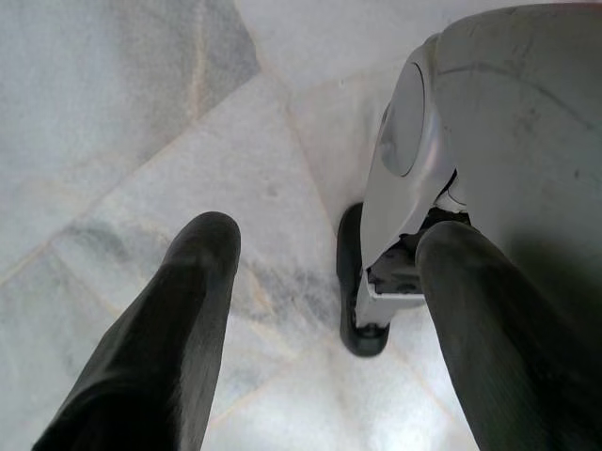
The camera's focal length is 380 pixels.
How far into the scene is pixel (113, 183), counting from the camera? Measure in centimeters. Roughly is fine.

53 centimeters.

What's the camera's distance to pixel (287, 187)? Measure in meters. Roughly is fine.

0.54 meters.

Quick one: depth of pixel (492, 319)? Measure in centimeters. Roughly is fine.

7 centimeters.

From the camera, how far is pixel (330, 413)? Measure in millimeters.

548 millimeters.

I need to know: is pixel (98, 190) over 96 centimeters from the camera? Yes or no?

No.

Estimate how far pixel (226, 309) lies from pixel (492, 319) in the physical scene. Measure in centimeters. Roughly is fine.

6 centimeters.

